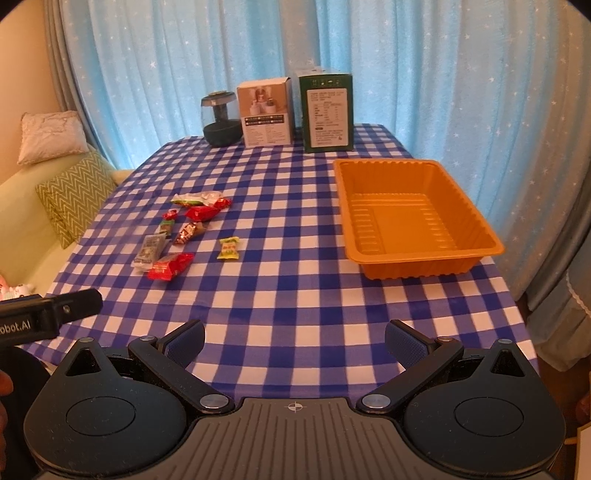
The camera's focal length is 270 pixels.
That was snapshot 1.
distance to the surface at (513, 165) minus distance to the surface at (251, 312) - 45.6 centimeters.
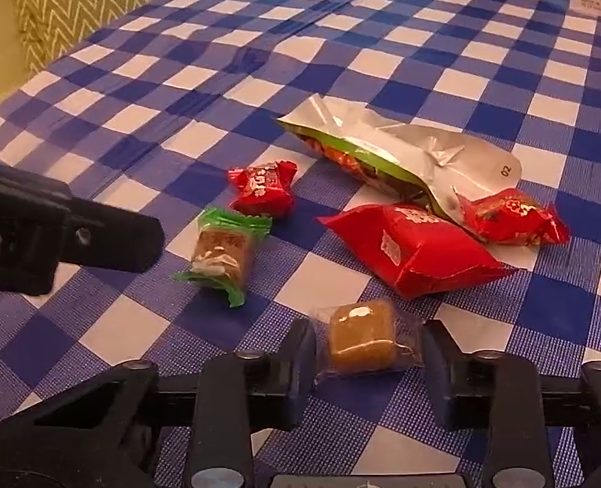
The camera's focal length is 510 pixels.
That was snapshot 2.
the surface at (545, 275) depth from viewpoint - 18.3 centimeters.
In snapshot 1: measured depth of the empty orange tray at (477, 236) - 33.4 centimeters.
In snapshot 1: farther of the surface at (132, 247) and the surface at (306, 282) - The surface at (132, 247).
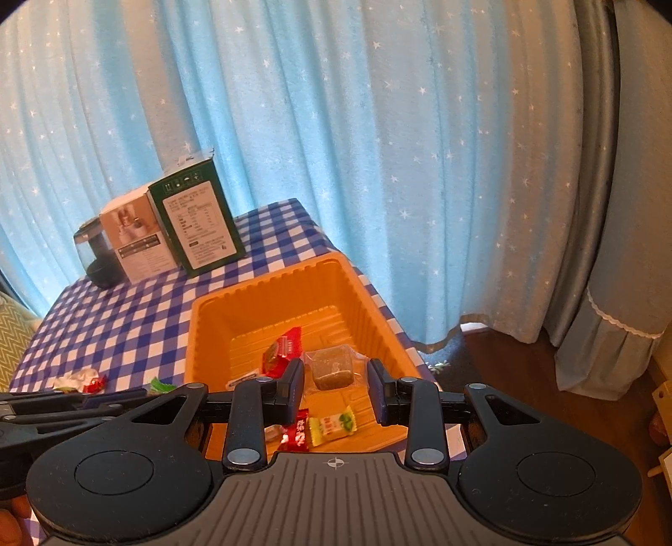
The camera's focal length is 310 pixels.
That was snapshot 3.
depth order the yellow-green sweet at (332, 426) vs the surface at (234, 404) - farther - The yellow-green sweet at (332, 426).
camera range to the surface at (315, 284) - 42.0 centimeters.
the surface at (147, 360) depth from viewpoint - 41.1 centimeters.
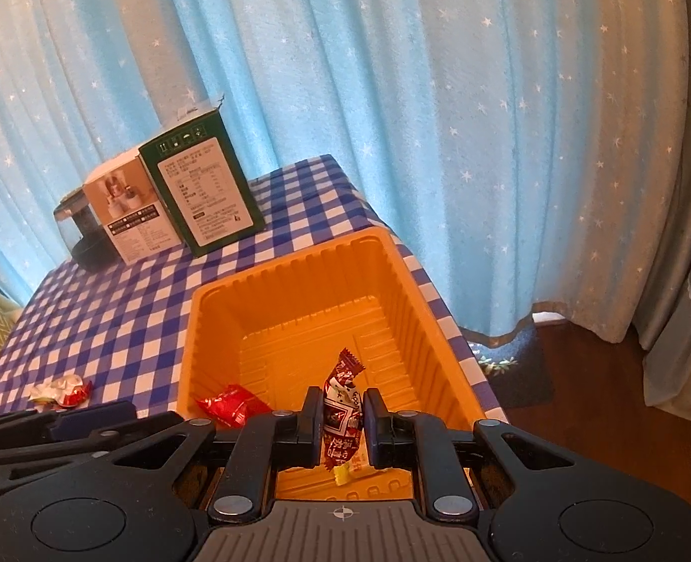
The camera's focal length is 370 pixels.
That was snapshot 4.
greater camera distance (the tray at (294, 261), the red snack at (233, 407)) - The tray.
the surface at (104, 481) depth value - 5.3 centimeters.
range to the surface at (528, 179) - 80.7 centimeters.
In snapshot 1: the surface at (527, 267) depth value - 95.5 centimeters.
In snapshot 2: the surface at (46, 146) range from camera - 28.2 centimeters.
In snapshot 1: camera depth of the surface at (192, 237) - 46.0 centimeters.
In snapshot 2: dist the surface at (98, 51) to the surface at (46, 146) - 13.0 centimeters.
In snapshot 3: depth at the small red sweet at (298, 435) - 27.3 centimeters.
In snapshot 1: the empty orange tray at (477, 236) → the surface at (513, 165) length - 82.8 centimeters.
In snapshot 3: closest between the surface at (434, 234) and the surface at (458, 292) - The surface at (434, 234).
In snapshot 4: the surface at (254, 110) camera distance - 75.8 centimeters.
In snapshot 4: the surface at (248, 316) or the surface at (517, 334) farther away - The surface at (517, 334).
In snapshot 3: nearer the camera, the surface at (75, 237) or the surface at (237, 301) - The surface at (237, 301).
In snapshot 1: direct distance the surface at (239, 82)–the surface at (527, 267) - 148.9 centimeters.
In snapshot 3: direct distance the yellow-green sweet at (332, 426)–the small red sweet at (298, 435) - 3.3 centimeters.
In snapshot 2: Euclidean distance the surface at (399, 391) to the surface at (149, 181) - 15.9 centimeters.
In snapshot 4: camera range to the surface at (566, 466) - 5.9 centimeters.
